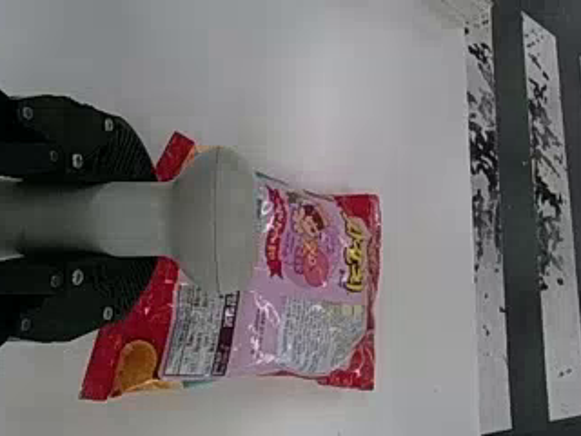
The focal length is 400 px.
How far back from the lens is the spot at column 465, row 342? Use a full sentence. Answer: The depth of the spot at column 465, row 342 is 47.4 cm.
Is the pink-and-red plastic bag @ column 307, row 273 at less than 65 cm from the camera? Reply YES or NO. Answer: YES
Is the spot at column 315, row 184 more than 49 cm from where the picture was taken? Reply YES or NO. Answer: NO
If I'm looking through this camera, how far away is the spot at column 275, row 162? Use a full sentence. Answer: In camera coordinates, the spot at column 275, row 162 has a depth of 36.2 cm.
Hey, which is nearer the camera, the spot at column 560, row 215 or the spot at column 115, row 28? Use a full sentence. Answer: Of the spot at column 560, row 215 and the spot at column 115, row 28, the shallower in depth is the spot at column 115, row 28.
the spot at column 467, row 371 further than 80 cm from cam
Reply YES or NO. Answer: NO
